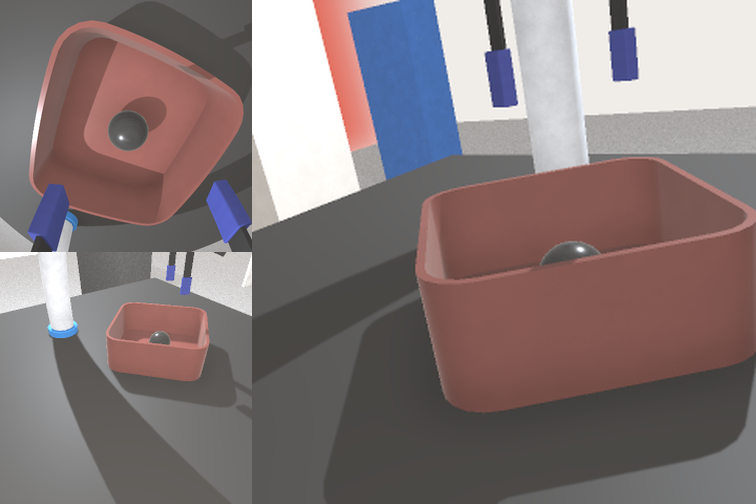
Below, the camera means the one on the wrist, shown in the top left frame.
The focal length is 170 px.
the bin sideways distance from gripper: 1 inch left
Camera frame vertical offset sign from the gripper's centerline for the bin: up
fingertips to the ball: 5 inches
